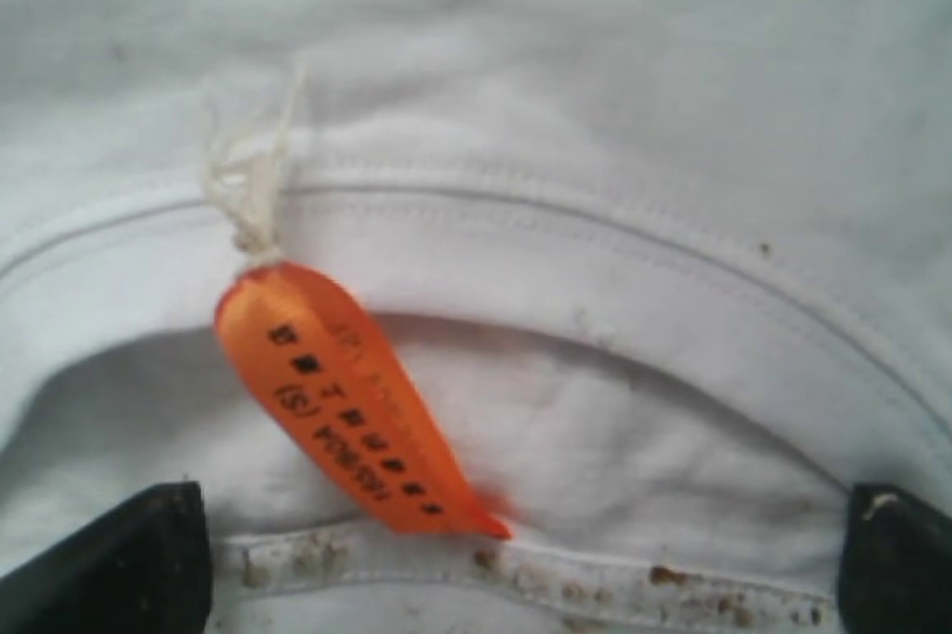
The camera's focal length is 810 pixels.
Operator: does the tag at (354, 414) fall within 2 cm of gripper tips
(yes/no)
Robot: No.
